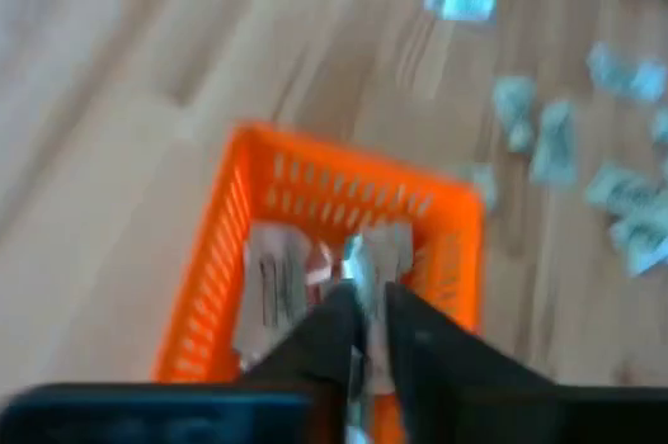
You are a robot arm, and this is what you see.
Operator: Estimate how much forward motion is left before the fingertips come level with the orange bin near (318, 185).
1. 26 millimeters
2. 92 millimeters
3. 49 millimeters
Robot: 2.
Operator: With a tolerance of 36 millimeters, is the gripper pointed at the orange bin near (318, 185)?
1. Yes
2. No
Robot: 1.
